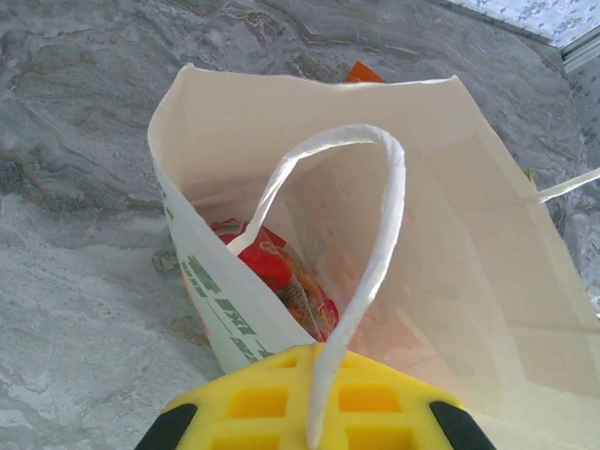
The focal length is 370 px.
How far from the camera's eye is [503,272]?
0.627 ft

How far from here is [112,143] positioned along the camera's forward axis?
1.153 feet

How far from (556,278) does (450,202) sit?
62 mm

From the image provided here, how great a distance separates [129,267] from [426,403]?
326 mm

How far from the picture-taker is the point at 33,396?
0.929 feet

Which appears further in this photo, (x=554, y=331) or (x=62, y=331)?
(x=62, y=331)

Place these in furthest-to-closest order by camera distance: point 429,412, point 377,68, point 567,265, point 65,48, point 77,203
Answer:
point 377,68, point 65,48, point 77,203, point 567,265, point 429,412

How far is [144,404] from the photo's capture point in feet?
1.027

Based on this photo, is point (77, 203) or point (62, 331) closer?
point (62, 331)

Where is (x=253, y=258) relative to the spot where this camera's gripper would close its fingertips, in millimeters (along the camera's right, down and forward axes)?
(-37, -12, 163)

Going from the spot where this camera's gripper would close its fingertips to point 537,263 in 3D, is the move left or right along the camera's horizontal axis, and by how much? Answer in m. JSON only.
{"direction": "right", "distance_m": 0.111}

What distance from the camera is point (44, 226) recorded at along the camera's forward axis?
1.023 ft

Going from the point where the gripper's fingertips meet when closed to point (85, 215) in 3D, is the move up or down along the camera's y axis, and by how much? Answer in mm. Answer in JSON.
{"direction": "up", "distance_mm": 44}

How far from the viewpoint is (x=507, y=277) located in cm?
19.0

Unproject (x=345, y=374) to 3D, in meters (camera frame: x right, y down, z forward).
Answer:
(0.008, 0.030, 0.073)

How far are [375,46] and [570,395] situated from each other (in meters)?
0.504

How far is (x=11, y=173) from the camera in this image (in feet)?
1.019

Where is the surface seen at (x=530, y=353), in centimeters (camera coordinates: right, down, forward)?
(11.5, 6.5, 18.6)

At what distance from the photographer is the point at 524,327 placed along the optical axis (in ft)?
0.614

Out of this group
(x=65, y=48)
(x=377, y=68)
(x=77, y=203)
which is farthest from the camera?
(x=377, y=68)

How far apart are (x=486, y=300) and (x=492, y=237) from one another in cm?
3.8

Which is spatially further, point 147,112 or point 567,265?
point 147,112

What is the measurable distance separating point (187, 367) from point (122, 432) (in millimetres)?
69

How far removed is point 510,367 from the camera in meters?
0.197

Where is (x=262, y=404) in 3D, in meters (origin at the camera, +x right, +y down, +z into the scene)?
(-0.008, 0.035, 0.071)

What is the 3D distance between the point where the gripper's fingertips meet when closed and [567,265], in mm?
139
